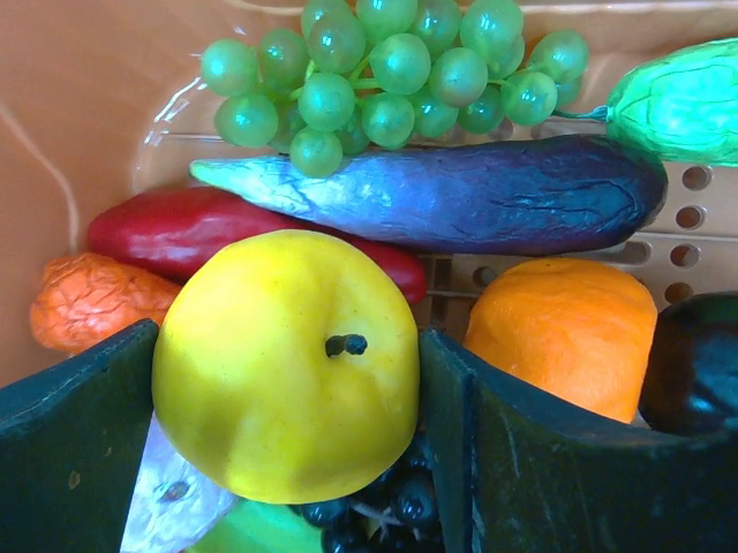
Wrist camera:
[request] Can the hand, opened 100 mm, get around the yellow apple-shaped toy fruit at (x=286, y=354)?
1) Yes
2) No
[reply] 1)
